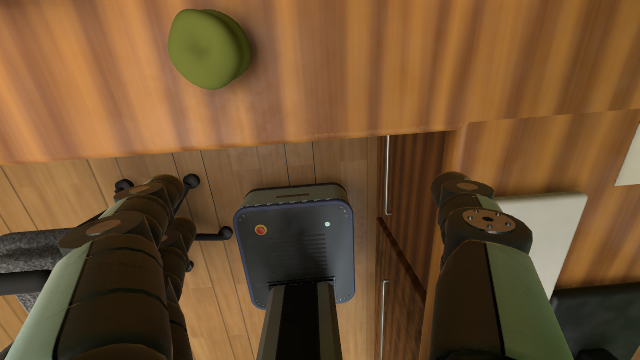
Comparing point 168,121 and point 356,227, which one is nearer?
point 168,121

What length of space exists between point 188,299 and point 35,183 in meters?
0.94

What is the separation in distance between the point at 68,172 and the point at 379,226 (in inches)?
57.70

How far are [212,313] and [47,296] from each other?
5.544 ft

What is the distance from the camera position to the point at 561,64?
1.015 ft

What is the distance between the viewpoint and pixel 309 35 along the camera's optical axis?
28.5 cm

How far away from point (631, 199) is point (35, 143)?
0.92m

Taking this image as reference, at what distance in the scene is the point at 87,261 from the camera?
0.202 ft

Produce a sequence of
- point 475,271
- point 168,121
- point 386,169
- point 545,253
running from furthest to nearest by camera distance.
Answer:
1. point 386,169
2. point 545,253
3. point 168,121
4. point 475,271

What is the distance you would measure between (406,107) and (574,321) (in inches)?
21.80

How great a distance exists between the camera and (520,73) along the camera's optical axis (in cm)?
31.1

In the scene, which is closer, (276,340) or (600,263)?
(600,263)

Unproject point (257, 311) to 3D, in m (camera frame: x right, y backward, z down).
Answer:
(-0.388, -1.428, 0.817)

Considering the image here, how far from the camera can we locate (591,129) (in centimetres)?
34.3

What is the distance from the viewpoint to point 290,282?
102.0 centimetres

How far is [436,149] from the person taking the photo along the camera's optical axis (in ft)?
1.65

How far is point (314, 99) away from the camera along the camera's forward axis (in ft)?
1.02

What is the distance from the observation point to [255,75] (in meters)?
0.30

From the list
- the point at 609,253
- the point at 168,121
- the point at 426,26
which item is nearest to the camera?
the point at 426,26

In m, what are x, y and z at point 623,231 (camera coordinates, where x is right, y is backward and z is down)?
(0.544, -0.412, 0.092)

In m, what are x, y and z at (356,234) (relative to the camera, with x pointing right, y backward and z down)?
(0.201, -1.263, 0.300)

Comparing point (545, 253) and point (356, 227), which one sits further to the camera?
point (356, 227)

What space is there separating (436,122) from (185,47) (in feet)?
1.06
